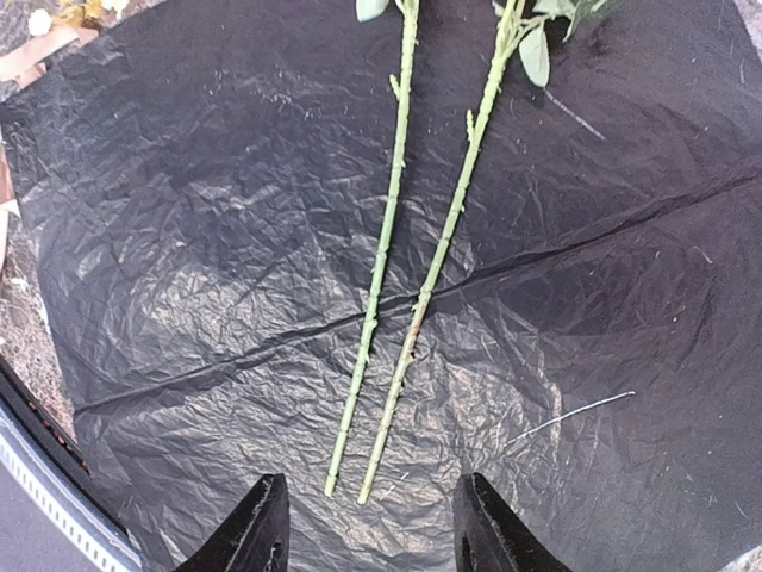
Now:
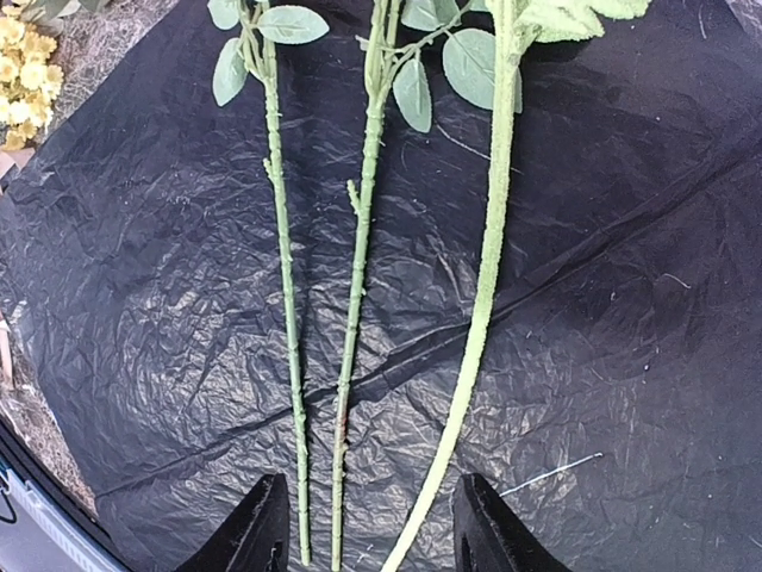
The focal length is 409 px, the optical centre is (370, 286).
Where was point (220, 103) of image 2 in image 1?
[360, 18]
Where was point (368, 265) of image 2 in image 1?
[470, 186]
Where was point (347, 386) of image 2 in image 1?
[428, 294]
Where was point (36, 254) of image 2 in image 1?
[76, 133]
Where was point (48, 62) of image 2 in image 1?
out of view
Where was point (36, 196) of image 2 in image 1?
[94, 73]
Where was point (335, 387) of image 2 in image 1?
[414, 296]
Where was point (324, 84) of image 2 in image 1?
[449, 32]
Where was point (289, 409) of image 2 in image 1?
[359, 315]
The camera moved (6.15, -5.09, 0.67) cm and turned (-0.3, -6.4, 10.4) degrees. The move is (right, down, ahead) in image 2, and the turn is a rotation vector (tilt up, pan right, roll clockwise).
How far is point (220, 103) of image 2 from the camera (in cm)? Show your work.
Same point in image 1: (360, 18)
Lens distortion: too large to triangulate
Depth by eye ≈ 17.4 cm
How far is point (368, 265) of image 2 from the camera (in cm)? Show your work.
Same point in image 1: (470, 186)
Lens distortion: small
Corrected for the turn = (470, 186) rotated by (0.3, 6.4, -10.4) degrees = (499, 159)
Parallax in x = 499 - 368 = 131 px
Pixels from centre = 499 - 370 = 129 px
Depth = (focal length × move right - pixels from centre × move ahead) / parallax = (409 × 6.15 - 129 × 0.67) / 131 = (2515.35 - 86.43) / 131 = 2428.92 / 131 = 18.5 cm
